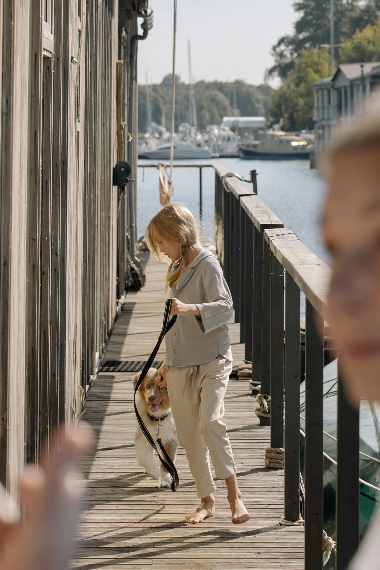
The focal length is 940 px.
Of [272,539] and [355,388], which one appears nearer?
[355,388]

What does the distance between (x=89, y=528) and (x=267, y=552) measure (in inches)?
31.8

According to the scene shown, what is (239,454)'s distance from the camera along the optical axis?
522 centimetres

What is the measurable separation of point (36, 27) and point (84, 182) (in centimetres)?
199

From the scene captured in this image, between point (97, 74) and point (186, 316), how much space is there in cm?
264

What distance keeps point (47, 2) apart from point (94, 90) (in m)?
1.93

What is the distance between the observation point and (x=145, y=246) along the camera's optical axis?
13.9 meters

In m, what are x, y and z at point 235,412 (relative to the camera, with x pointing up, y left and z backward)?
(-0.81, -0.29, -5.97)

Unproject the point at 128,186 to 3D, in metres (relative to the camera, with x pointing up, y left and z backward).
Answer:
(1.13, 0.71, -10.80)

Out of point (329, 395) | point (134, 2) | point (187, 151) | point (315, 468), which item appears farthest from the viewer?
point (187, 151)

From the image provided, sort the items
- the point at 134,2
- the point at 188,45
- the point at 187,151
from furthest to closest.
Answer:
the point at 187,151, the point at 188,45, the point at 134,2

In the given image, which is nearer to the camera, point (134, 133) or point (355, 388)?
point (355, 388)

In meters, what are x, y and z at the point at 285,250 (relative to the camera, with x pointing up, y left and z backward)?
(0.13, -0.37, -3.66)

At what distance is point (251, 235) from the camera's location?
263 inches

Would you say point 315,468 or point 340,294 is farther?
point 315,468

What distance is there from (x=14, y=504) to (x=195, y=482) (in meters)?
1.63

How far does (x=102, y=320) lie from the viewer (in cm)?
734

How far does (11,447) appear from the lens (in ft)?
9.16

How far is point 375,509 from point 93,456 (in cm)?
193

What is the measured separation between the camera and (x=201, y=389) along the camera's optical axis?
450 centimetres

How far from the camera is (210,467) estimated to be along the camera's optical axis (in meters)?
4.49

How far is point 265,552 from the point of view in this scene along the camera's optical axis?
12.8 feet

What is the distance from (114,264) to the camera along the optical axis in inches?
330
